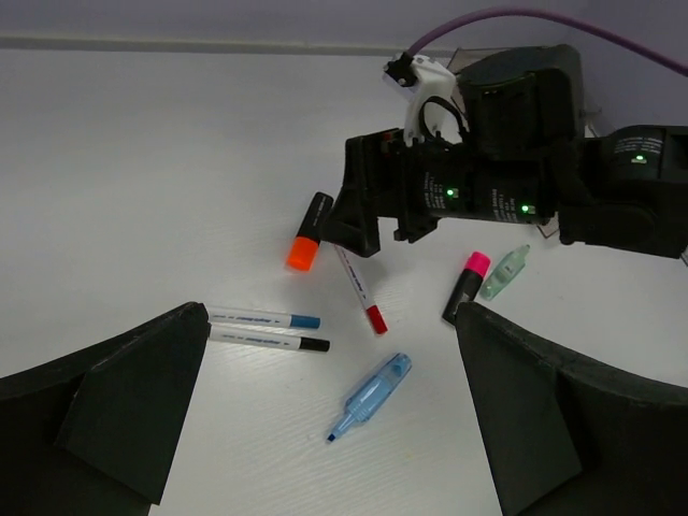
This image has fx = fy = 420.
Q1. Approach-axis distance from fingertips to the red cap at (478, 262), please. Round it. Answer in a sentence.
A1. The along-axis distance from the fingertips to the red cap at (478, 262) works out to 10 inches.

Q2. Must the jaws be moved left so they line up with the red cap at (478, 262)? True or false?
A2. False

